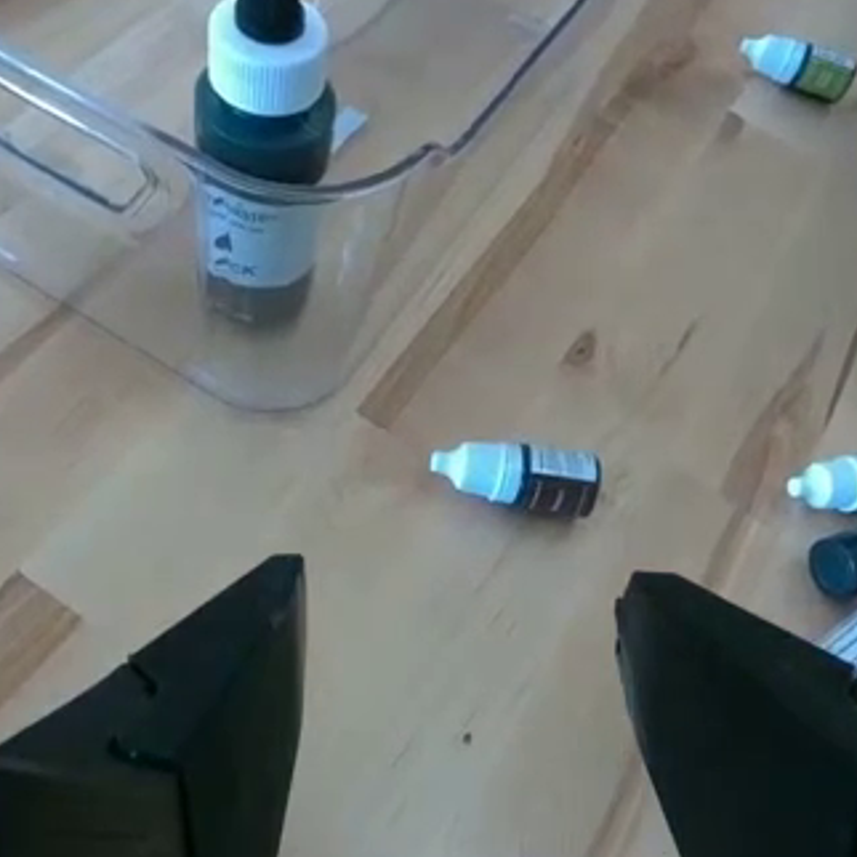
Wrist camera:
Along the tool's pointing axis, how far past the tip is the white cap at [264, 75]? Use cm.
Approx. 11.3 centimeters.
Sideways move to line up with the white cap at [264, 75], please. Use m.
Left: 0.039 meters.
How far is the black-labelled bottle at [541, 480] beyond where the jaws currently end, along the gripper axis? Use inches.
Approx. 5.2 inches.
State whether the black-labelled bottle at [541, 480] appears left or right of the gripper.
Right.
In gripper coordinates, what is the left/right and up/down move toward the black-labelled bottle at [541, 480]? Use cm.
Right: 3.2 centimeters and down: 3.8 centimeters.
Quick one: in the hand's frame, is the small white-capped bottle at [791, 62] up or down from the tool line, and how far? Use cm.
Up: 8.6 centimeters.
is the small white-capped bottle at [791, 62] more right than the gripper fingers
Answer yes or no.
Yes.
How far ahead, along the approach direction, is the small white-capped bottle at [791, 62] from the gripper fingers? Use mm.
Approx. 306 millimeters.
